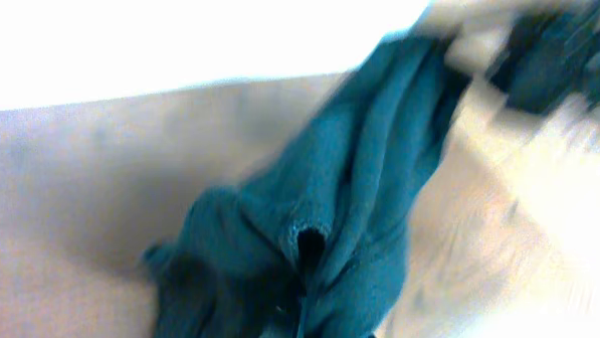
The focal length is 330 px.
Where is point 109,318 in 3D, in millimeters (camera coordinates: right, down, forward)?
(-207, 162, 354)

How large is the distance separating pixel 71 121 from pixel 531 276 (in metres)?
0.877

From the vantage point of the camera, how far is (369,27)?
807 mm

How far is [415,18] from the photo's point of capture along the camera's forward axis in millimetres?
894

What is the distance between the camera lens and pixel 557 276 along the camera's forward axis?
68.6 centimetres

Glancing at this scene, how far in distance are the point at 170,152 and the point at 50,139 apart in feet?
0.498

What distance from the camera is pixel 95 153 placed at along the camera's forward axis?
462 mm

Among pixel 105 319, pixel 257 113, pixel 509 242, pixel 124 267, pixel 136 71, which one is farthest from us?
pixel 509 242

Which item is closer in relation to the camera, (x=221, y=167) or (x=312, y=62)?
(x=221, y=167)

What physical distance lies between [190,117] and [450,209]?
549 millimetres

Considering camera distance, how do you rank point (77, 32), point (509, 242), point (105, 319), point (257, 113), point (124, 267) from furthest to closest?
1. point (509, 242)
2. point (257, 113)
3. point (77, 32)
4. point (124, 267)
5. point (105, 319)

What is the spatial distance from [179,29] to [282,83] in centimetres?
25.0

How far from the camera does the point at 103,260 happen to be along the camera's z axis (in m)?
0.386

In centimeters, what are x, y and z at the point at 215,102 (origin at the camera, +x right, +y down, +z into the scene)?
(-15.6, -12.4, 60.9)

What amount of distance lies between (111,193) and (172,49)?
0.260m

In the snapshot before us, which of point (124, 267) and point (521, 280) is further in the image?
point (521, 280)

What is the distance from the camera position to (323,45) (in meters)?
0.763

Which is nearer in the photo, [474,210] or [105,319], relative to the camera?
[105,319]

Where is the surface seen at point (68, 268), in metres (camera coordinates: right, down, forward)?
(-0.259, 0.111, 0.368)

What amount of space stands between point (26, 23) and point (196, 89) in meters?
0.249

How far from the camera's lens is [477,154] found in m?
0.854

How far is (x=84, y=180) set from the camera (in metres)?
0.433

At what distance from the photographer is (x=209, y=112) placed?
0.588 meters
